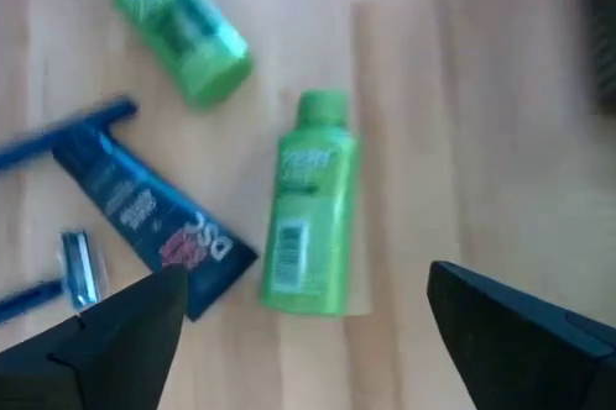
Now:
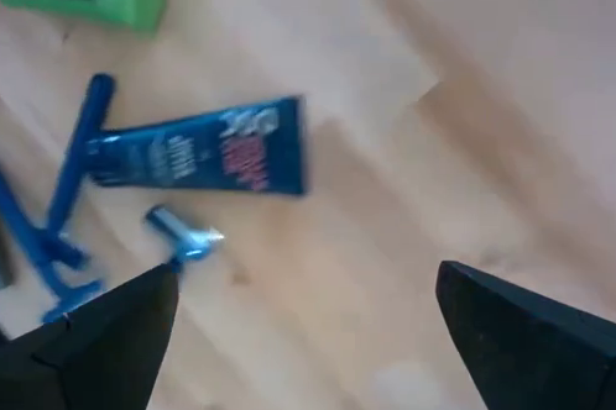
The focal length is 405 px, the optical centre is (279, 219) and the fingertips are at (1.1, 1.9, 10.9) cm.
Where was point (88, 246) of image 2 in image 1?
out of view
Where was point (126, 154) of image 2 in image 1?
[102, 167]
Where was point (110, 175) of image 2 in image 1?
[76, 166]
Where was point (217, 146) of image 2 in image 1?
[172, 228]
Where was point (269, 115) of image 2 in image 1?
[223, 245]
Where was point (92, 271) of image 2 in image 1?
out of view
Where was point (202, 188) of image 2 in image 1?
[132, 246]
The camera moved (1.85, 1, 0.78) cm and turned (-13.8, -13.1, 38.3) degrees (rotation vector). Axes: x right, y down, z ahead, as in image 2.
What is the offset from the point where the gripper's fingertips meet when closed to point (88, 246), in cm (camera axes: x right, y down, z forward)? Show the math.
In image 1: out of view, so can't triangulate
Estimated depth ≈ 24.0 cm
Right of the camera = (x - centre x) * depth / focal length = (88 - 279) * 24.0 / 405 = -11.3 cm
Down from the camera = (y - centre y) * depth / focal length = (246 - 219) * 24.0 / 405 = 1.6 cm
Offset = (right, down, depth) - fingertips = (-11.3, 1.6, 24.0) - (1.1, 1.9, 10.9) = (-12.4, -0.3, 13.1) cm
Is that point where the fingertips would close? no
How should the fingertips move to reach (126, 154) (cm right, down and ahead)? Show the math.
In image 1: (102, 167)
Lens distortion: small
Without the rotation = (102, 167) rotated by (13.8, 13.1, -38.3) degrees = (170, 167)
Parallax in x = 170 - 126 = 44 px
Pixels from centre = 170 - 279 = -109 px
Depth = (focal length * move right - pixels from centre * move ahead) / parallax = (405 * 1.85 - (-109) * 0.78) / 44 = (749.25 - (-85.02)) / 44 = 834.27 / 44 = 19.0 cm
Right of the camera = (x - centre x) * depth / focal length = (126 - 279) * 19.0 / 405 = -7.2 cm
Down from the camera = (y - centre y) * depth / focal length = (154 - 219) * 19.0 / 405 = -3.0 cm
Offset = (right, down, depth) - fingertips = (-7.2, -3.0, 19.0) - (1.1, 1.9, 10.9) = (-8.3, -4.9, 8.1) cm
Is that point where the fingertips would close? no
